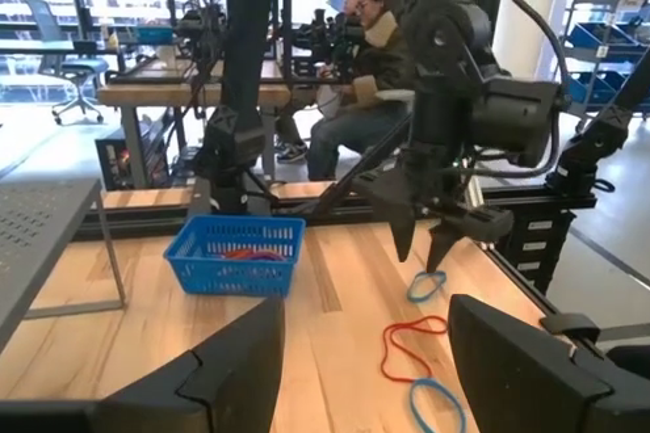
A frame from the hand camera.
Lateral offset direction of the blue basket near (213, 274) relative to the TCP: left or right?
left
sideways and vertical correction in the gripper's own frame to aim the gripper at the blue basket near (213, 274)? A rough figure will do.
15 cm left, 15 cm down
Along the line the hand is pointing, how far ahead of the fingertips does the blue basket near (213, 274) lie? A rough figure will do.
35 cm
